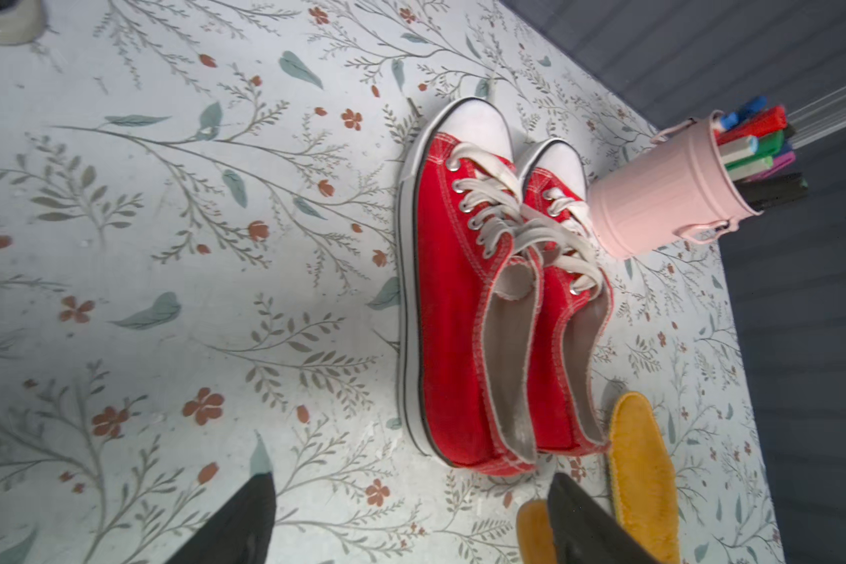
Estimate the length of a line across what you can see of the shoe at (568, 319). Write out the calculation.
True span ≈ 23.5 cm
Edges: (560, 139), (575, 455)
Apparent span = √((575 − 560)² + (455 − 139)²) = 316 px
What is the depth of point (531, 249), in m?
0.188
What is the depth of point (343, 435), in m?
0.195
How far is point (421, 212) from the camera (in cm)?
22.4
